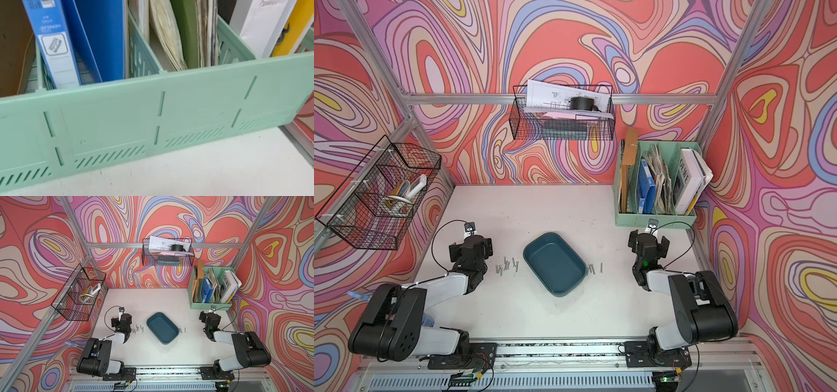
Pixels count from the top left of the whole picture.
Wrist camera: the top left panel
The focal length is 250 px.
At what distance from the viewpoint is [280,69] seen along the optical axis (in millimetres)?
206

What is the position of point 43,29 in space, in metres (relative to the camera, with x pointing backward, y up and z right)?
(-0.144, 0.036, -0.066)

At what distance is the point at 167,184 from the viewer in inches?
8.45

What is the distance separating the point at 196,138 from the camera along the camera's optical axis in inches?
9.22

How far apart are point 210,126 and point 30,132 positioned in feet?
0.495

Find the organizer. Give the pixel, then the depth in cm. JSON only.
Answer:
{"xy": [101, 132], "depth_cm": 18.5}

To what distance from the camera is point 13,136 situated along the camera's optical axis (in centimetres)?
16.0

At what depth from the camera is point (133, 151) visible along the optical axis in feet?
0.706

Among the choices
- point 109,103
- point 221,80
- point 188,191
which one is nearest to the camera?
point 109,103

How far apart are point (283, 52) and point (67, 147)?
0.209m

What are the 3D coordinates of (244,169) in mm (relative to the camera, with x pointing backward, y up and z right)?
(-235, -66, 84)

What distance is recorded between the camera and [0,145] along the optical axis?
16.0 centimetres

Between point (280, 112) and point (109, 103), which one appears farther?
point (280, 112)

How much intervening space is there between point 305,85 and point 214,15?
0.111 m

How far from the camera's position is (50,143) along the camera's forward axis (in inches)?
6.89

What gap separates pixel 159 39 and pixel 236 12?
0.070 metres

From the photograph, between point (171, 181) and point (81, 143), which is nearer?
point (81, 143)

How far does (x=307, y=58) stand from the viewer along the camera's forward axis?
20.8 cm
